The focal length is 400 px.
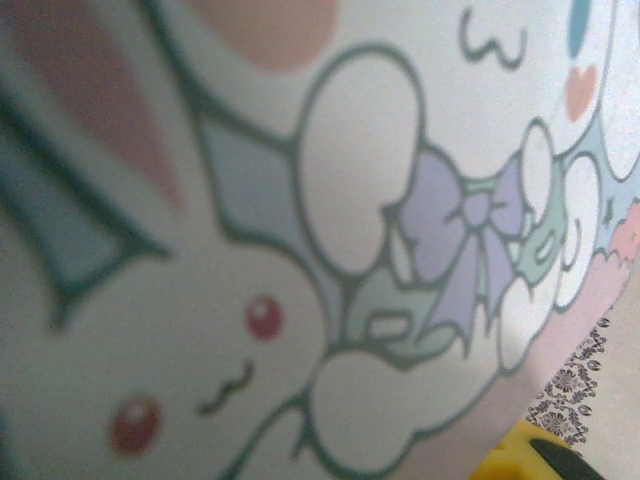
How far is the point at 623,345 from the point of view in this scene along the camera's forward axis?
507mm

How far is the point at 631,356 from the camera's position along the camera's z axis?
0.500 meters

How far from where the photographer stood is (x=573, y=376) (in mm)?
527

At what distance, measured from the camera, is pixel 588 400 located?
51.1 cm
